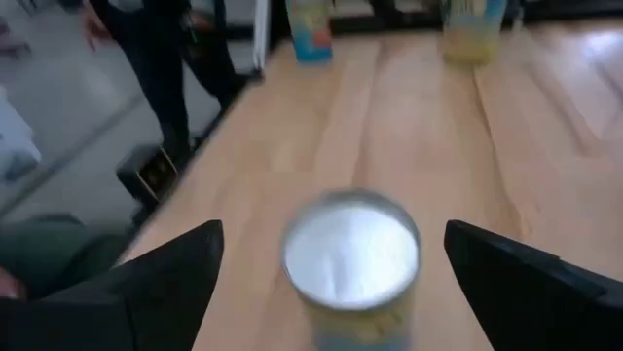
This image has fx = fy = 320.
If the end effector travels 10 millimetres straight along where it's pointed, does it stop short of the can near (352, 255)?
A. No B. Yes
B. Yes
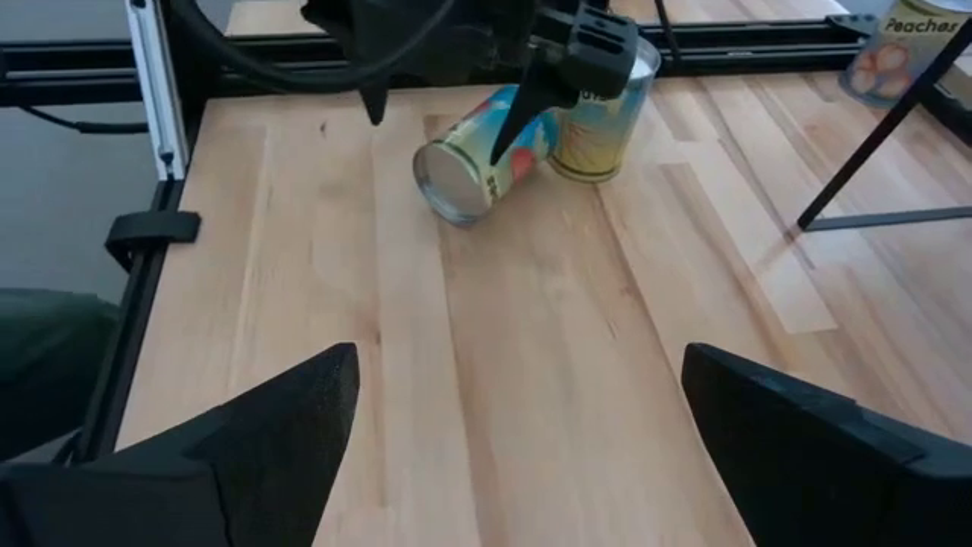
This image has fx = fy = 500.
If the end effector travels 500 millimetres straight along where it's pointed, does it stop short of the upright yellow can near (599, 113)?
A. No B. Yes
A. No
